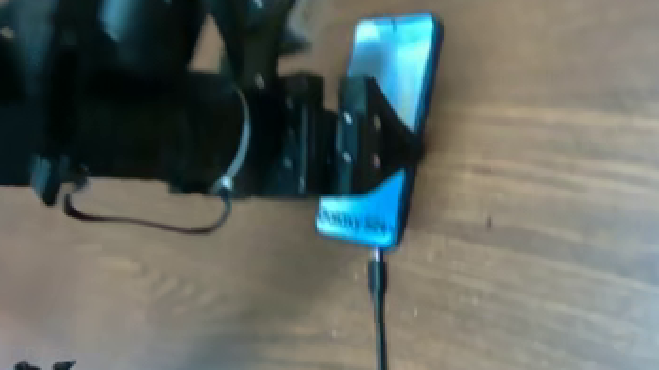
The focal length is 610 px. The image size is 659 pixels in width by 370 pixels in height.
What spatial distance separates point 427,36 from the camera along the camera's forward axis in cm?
40.3

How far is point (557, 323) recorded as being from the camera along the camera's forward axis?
312mm

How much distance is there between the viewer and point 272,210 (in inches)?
19.47

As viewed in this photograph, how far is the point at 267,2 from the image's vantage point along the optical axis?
34.9 cm

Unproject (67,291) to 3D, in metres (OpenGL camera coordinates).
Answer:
(-0.303, -0.123, -0.730)

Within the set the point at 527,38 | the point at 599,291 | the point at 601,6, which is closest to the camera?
the point at 599,291

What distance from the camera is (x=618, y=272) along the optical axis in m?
0.29

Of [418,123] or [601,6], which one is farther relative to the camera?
[418,123]

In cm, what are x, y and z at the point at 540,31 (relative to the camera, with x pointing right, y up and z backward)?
(12.5, 9.1, -35.4)

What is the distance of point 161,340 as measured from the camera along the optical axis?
568mm

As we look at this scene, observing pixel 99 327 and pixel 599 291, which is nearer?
pixel 599 291

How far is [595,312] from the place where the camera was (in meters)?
0.30

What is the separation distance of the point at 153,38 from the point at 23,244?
0.70 meters

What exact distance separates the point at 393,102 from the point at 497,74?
0.07 m

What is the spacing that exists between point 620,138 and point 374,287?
0.588 ft

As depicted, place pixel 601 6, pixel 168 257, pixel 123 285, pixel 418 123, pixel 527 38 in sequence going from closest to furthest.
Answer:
pixel 601 6, pixel 527 38, pixel 418 123, pixel 168 257, pixel 123 285

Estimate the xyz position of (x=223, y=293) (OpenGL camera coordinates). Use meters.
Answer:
(-0.087, -0.090, -0.518)

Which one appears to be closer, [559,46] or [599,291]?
[599,291]

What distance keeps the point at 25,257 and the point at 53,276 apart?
103mm

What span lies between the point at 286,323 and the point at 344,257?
0.07m

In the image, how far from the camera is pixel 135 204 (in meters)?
0.66

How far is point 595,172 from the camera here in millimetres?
314

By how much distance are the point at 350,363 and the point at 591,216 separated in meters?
0.18
